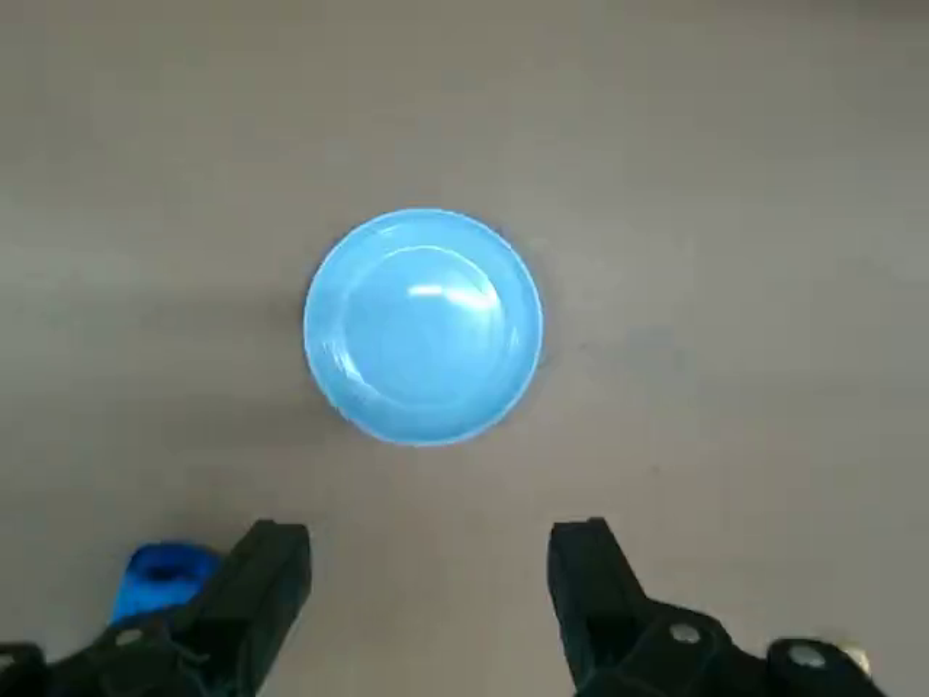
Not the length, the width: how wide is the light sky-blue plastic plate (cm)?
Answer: around 20 centimetres
